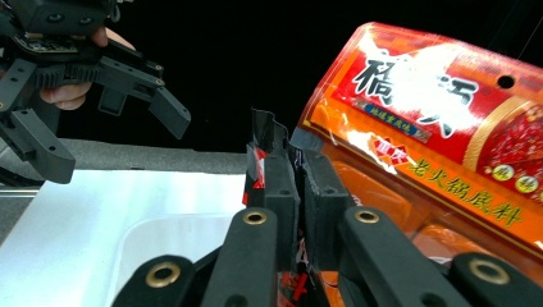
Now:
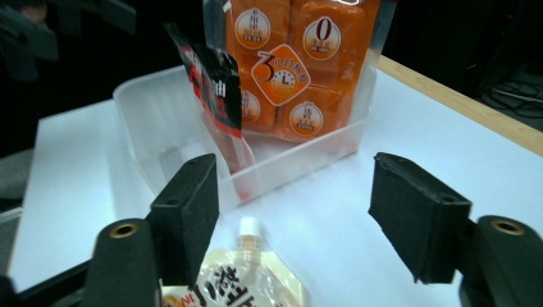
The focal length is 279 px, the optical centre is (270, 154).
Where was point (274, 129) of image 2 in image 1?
out of view
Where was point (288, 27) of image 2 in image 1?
hidden
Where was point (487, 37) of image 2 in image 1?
out of view
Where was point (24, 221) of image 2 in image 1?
out of view
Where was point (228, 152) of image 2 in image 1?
out of view
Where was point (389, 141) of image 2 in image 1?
out of view
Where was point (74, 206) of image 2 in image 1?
out of view
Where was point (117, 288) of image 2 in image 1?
on the gripper
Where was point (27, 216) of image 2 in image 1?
out of view
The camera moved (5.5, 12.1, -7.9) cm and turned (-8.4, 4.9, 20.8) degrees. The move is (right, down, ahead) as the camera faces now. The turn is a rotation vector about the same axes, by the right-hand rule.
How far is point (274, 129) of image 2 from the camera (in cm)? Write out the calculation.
In image 1: out of view, so can't triangulate
Estimated depth ≈ 30.9 cm
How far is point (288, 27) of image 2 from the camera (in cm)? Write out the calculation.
In image 1: hidden, so can't triangulate
Estimated depth ≈ 26.1 cm
